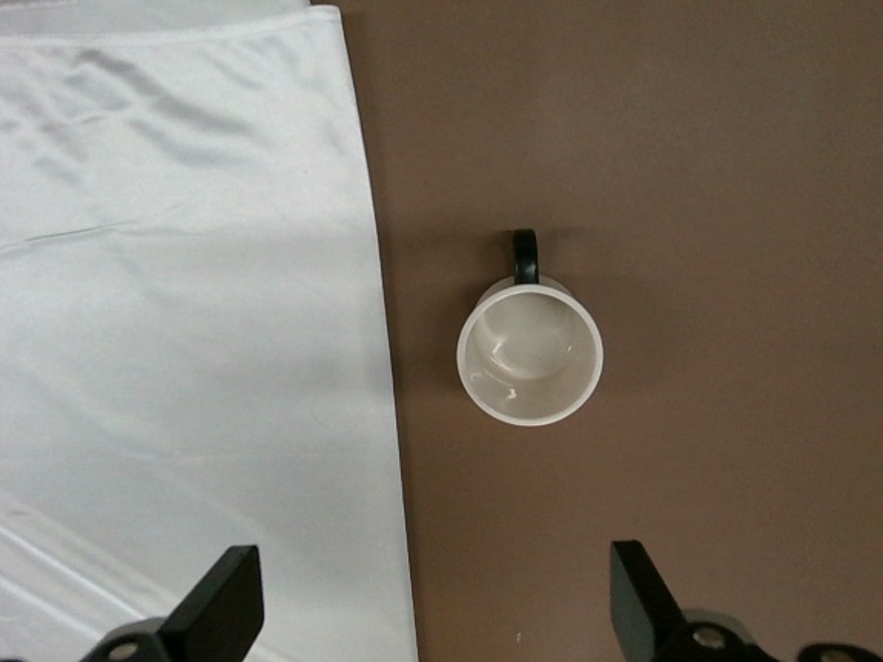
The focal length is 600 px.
How far above or below the gripper's pointing line is the cup at (529, 352) in the wrist camera image? [m] Target offset 0.011 metres up.
Is the cup at (529, 352) leftward or rightward of the gripper? Should be right.
distance from fingertips to the cloth at (188, 401)? [m] 0.408 metres, roughly.
